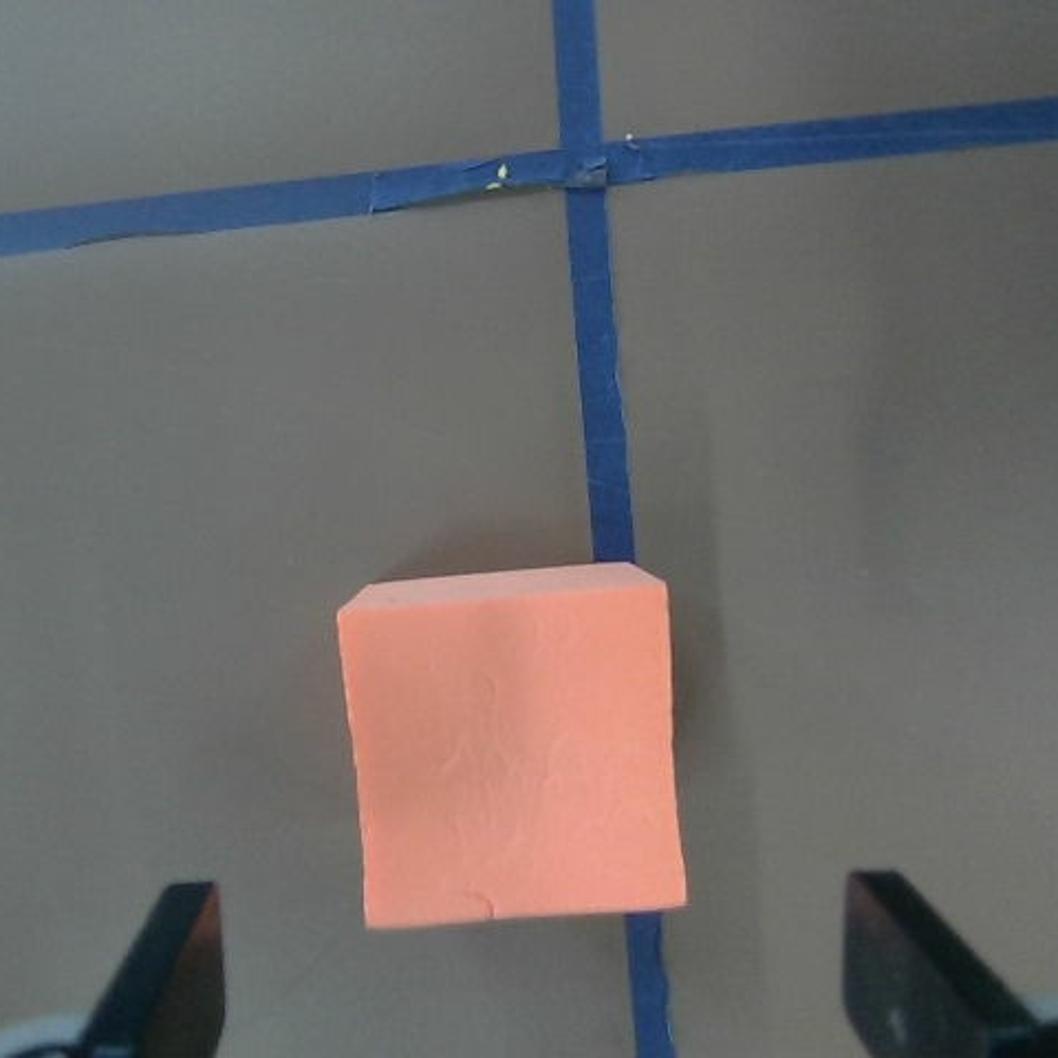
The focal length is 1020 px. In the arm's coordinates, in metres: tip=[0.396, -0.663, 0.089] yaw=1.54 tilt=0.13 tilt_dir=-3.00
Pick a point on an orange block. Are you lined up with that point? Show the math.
Orange block: at (510, 746)
Going straight down, the gripper lands at: (520, 853)
Gap right in the picture ≈ -0.001 m
Gap up in the picture ≈ 0.020 m
Picture right, in the arm's axes = (cos(yaw), sin(yaw)) = (cos(1.54), sin(1.54)) = (0.031, 1.000)
Picture up, in the arm's axes = (-sin(yaw), cos(yaw)) = (-1.000, 0.031)
Move = gap right × picture right + gap up × picture up = -0.001 × (0.031, 1.000) + 0.020 × (-1.000, 0.031) = (-0.020, 0.000) m
Goal = tip + move = (0.396, -0.663) + (-0.020, 0.000) = (0.376, -0.663) m
Length of the move = √((-0.020)² + 0.000²) = 0.02000 m
Lined up (within 0.02 m)? 0.02000 ≥ 0.02, so no
